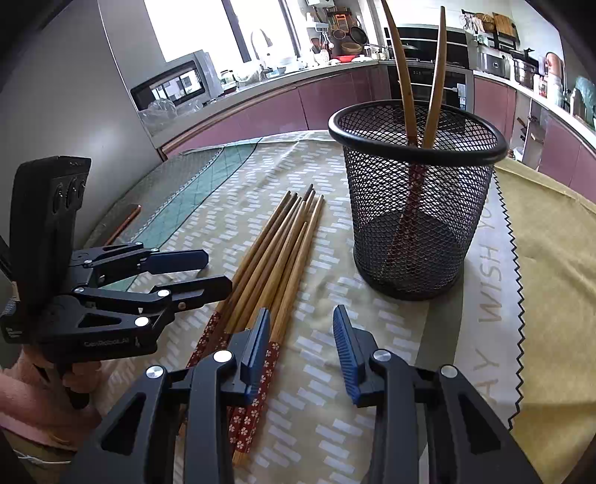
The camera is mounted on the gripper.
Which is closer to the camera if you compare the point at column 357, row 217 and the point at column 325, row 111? That's the point at column 357, row 217.
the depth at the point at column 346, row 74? Roughly 1.17 m.
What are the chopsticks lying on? The loose ones lie on a patterned cloth covering a table.
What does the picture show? Black grippers reach over a table with a bundle of wooden chopsticks and a black mesh cup holding two more, with a kitchen behind.
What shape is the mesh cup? It is round and tapers slightly towards the bottom.
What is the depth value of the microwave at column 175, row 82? About 0.57 m.
